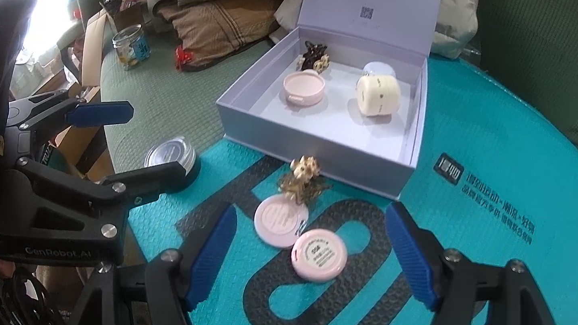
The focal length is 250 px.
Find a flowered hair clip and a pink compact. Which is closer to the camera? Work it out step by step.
Flowered hair clip: at (305, 178), depth ≈ 22.1 cm
Pink compact: at (305, 87), depth ≈ 33.4 cm
Comparison: 22.1 < 33.4
Closer to the camera: flowered hair clip
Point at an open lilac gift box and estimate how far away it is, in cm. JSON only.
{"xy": [312, 148], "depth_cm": 24.5}
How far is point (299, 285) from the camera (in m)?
0.20
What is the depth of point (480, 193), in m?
0.25
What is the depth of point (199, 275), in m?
0.07
